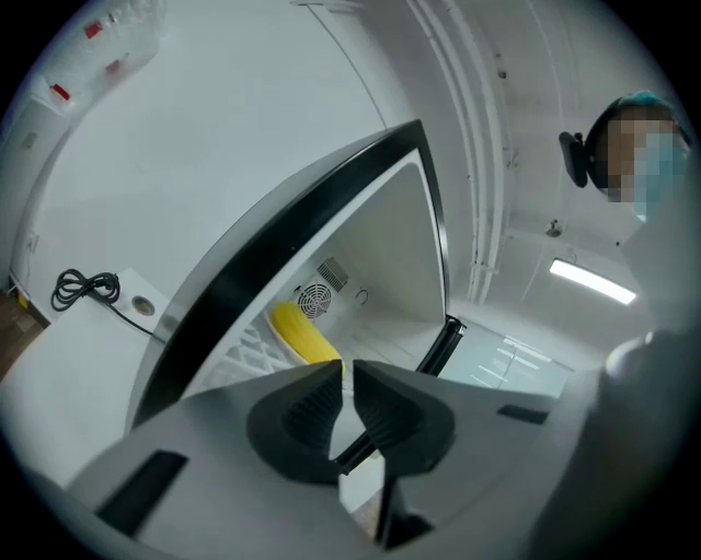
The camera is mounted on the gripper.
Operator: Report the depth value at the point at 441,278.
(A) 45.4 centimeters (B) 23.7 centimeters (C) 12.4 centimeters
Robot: (B)
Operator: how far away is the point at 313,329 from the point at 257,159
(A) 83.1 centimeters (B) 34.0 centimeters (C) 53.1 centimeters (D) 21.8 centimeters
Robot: (B)
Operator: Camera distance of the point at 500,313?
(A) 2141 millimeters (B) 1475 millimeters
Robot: (A)
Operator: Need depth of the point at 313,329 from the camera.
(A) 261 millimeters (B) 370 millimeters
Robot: (A)
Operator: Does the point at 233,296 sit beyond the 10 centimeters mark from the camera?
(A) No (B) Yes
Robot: (A)
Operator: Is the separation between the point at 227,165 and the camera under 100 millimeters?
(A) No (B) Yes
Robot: (A)
